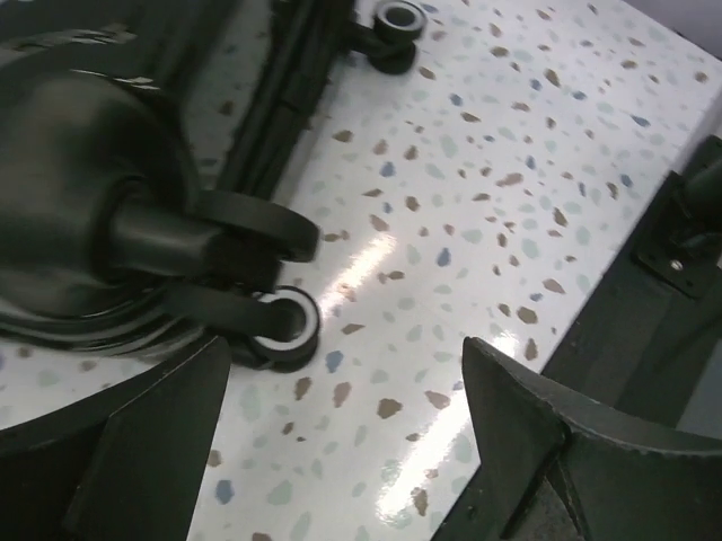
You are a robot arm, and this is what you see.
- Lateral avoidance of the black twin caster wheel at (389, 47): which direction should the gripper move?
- Left
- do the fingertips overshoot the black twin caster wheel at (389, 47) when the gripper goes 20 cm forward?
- No
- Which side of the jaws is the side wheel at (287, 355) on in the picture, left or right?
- Left
